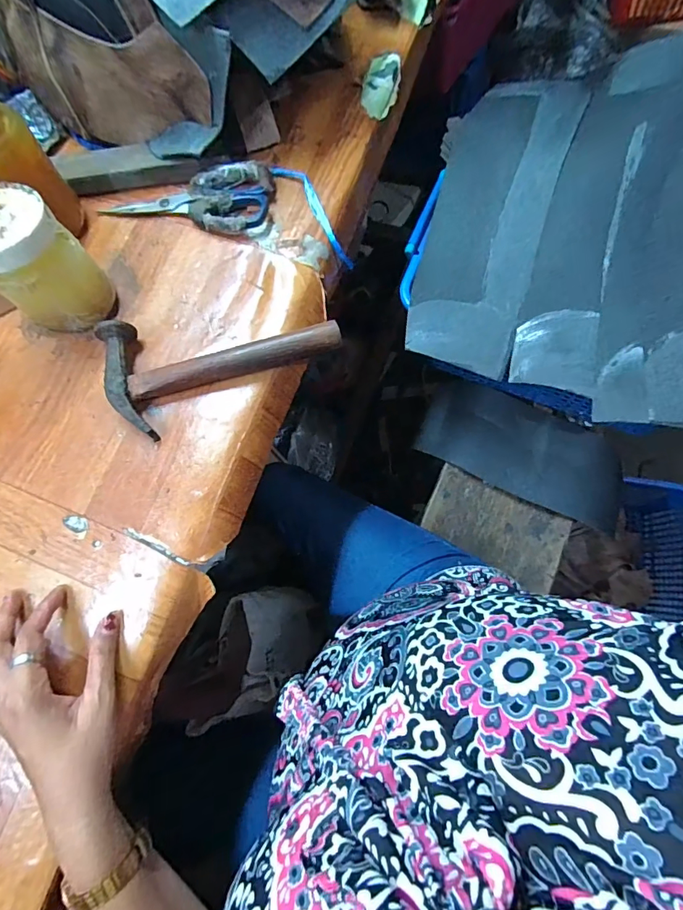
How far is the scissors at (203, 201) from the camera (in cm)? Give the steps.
Edge pixels: (114, 216), (262, 164)
Physical span parallel to the image plane ~ 16.1 cm
Span in the image = sqrt((262 - 114)**2 + (216 - 164)**2) = 157 px
Focal length ~ 460 px
Depth = focal length * physical span / span in the image = 460 * 16.1 / 157 = 47.2 cm
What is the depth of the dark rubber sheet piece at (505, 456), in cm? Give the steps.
Edge pixels: (426, 411), (621, 494)
Physical span parallel to the image plane ~ 32.1 cm
Span in the image = sqrt((621 - 426)**2 + (494 - 411)**2) = 212 px
Depth = focal length * physical span / span in the image = 460 * 32.1 / 212 = 69.7 cm
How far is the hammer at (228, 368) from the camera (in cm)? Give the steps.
Edge pixels: (96, 337), (341, 339)
Physical span parallel to the image plane ~ 22.8 cm
Span in the image = sqrt((341 - 96)**2 + (339 - 337)**2) = 245 px
Depth = focal length * physical span / span in the image = 460 * 22.8 / 245 = 42.8 cm
